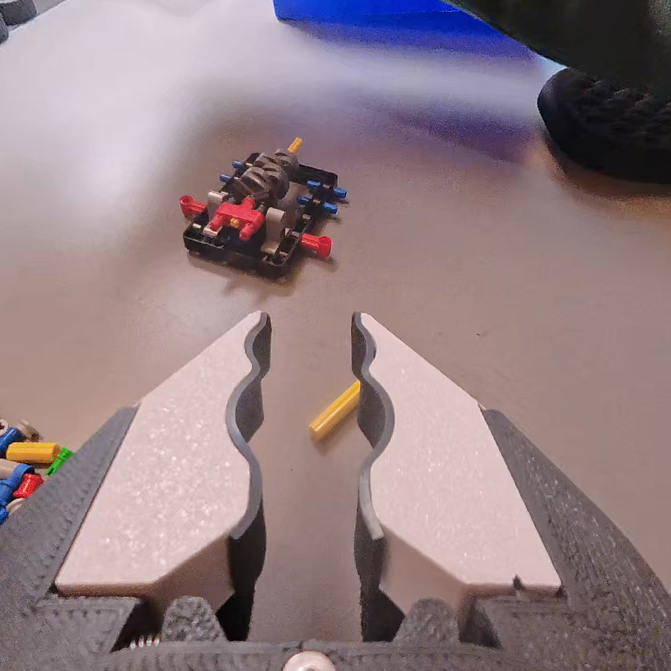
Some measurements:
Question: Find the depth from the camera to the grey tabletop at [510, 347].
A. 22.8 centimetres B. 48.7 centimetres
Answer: A

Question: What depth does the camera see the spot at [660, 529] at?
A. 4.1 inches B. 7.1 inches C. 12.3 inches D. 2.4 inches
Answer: B

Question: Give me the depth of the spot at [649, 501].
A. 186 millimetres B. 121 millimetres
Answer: A

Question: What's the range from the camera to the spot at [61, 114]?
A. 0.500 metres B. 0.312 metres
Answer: B

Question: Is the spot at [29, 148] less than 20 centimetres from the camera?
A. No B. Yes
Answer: A

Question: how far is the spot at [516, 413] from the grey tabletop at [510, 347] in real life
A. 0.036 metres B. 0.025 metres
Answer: A

